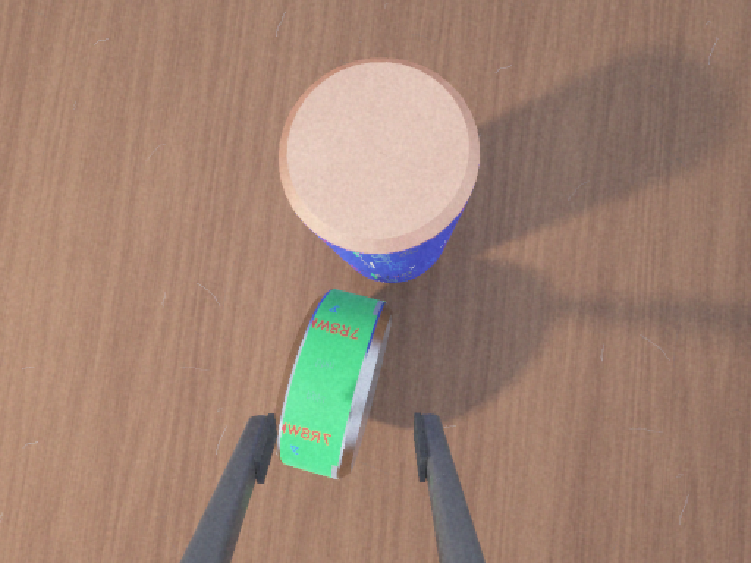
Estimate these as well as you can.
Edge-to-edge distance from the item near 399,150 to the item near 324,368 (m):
0.011 meters
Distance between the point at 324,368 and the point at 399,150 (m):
0.088 meters
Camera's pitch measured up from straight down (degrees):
7 degrees
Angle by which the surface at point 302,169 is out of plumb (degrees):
90 degrees
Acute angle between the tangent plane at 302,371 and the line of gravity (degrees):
82 degrees
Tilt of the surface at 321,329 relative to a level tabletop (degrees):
35 degrees
